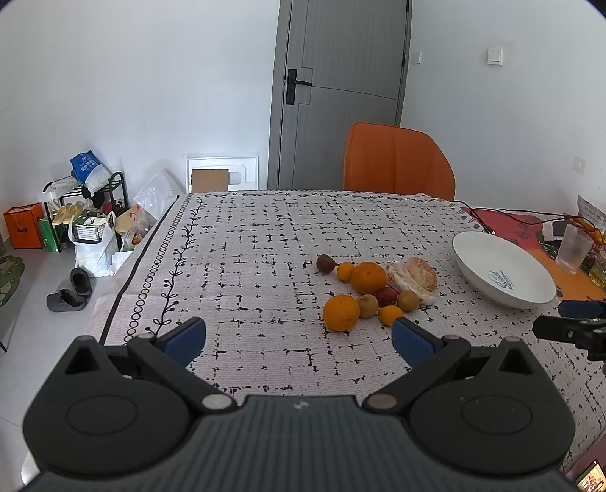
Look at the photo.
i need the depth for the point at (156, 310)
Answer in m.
Around 0.281 m.

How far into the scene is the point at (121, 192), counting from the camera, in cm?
Around 160.6 cm.

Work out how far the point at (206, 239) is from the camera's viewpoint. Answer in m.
Around 0.423 m.

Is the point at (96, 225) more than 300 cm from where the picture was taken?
No.

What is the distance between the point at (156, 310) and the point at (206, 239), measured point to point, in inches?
Around 6.5 in.

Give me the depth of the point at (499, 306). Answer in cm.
Around 32.9 cm.

